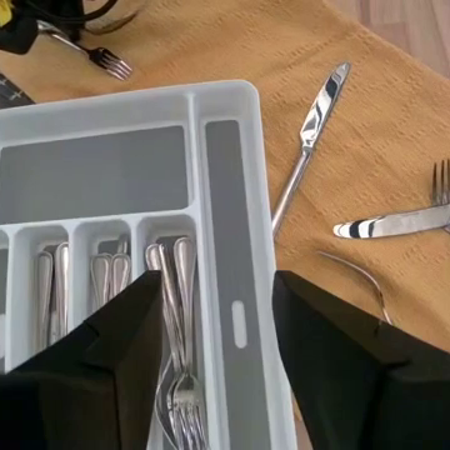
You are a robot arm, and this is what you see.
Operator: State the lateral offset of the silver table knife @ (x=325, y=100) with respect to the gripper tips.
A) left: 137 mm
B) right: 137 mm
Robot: B
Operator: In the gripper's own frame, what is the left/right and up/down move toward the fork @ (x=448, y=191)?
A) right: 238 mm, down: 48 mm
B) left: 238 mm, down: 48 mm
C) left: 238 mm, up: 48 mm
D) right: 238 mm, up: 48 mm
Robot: A
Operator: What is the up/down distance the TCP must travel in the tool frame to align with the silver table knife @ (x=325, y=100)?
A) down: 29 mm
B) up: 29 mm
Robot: B
